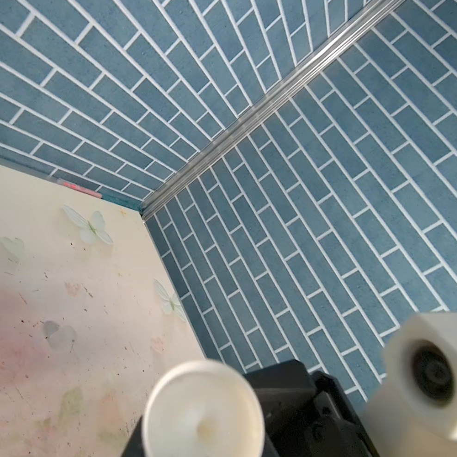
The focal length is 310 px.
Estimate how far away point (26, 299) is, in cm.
41.7
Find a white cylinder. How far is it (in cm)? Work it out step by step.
Location: (196, 385)
Edge pixels: (141, 429), (264, 429)
Span in pixels = 264 − 141 = 123 px
Physical span ≈ 2.4 cm
Distance = focal length × physical span ÷ span in pixels = 310 × 2.4 ÷ 123 = 6.0 cm
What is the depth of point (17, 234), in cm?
46.3
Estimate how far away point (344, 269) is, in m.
0.655
